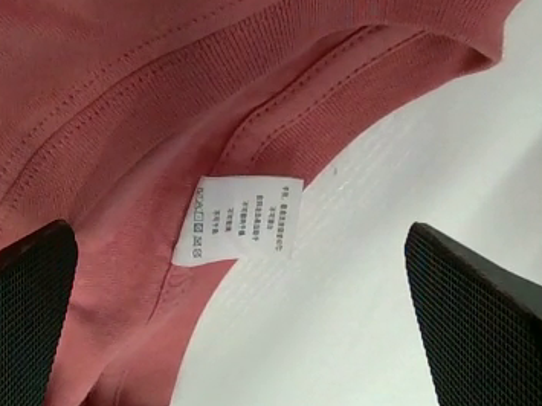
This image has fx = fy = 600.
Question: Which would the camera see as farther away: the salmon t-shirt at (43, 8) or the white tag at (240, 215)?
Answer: The white tag.

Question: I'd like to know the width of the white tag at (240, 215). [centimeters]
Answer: Around 3.3 centimeters.

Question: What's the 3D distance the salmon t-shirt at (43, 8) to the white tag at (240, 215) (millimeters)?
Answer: Around 73 millimeters.

